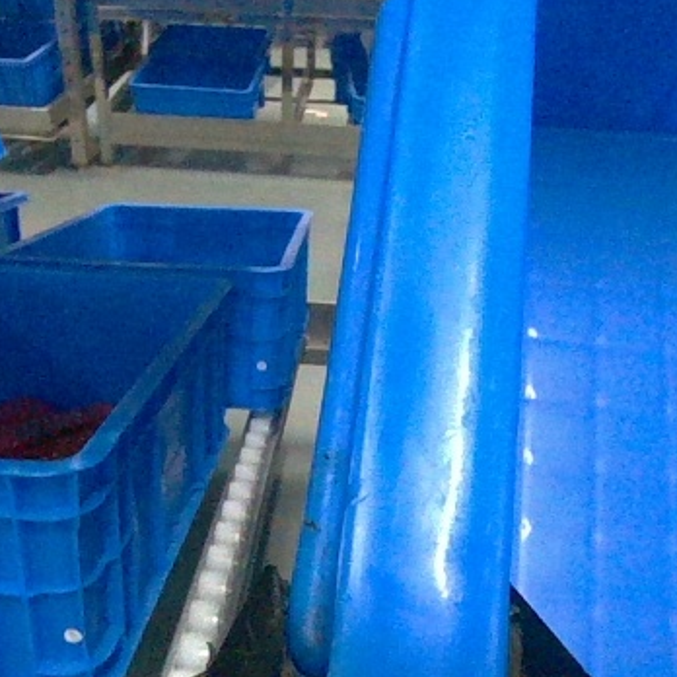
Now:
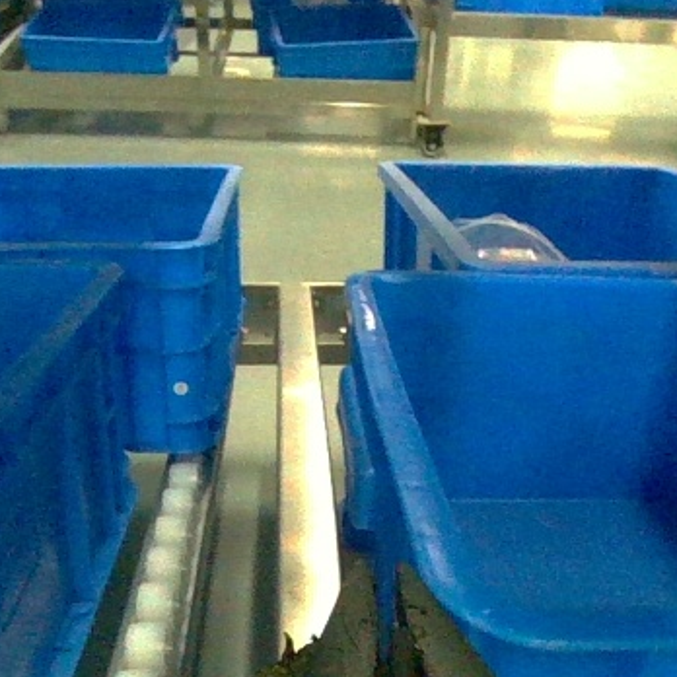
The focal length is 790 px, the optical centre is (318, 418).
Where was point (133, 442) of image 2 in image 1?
[228, 400]
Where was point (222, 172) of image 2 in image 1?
[299, 215]
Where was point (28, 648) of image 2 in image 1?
[174, 491]
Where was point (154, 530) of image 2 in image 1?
[240, 456]
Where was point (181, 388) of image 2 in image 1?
[262, 365]
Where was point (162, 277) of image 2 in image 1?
[254, 289]
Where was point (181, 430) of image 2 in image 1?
[260, 394]
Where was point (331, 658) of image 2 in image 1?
on the gripper
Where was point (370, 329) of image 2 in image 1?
hidden
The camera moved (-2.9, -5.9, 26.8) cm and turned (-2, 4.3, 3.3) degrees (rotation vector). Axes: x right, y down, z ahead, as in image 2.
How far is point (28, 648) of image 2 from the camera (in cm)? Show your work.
In image 1: (174, 491)
Lens distortion: small
With the camera's turn undone = (174, 491) rotated by (2, -4.3, -3.3) degrees = (116, 474)
Shift in y = 474 - 648 = -174 px
Pixels from centre = 474 - 418 = 56 px
Depth = (focal length * move down - pixels from centre * move ahead) / shift = (790 * (-5.9) - 56 * 26.8) / (-174) = (-4661 - 1500.8) / (-174) = -6161.8 / (-174) = 35.4 cm
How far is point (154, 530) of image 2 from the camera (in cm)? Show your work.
In image 1: (240, 456)
Lens distortion: small
With the camera's turn undone = (240, 456) rotated by (2, -4.3, -3.3) degrees = (181, 435)
Shift in y = 435 - 530 = -95 px
Pixels from centre = 435 - 418 = 17 px
Depth = (focal length * move down - pixels from centre * move ahead) / shift = (790 * (-5.9) - 17 * 26.8) / (-95) = (-4661 - 455.6) / (-95) = -5116.6 / (-95) = 53.9 cm
